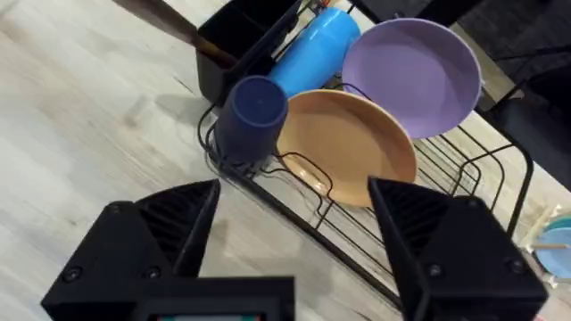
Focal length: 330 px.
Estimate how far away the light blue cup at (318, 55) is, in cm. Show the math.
Real span: about 6.6 cm
Opposite edges: (299, 36), (335, 72)
Apparent span = sqrt((335 - 299)^2 + (72 - 36)^2) = 51 px
Depth = focal length * real span / apparent span = 330 * 6.6 / 51 = 42.7 cm
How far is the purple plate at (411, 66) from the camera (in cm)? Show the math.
Real span: about 16.6 cm
Opposite edges: (367, 32), (468, 113)
Apparent span = sqrt((468 - 367)^2 + (113 - 32)^2) = 129 px
Depth = focal length * real span / apparent span = 330 * 16.6 / 129 = 42.5 cm
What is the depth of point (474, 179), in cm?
55.7
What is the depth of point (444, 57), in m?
0.40
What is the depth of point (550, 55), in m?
2.17
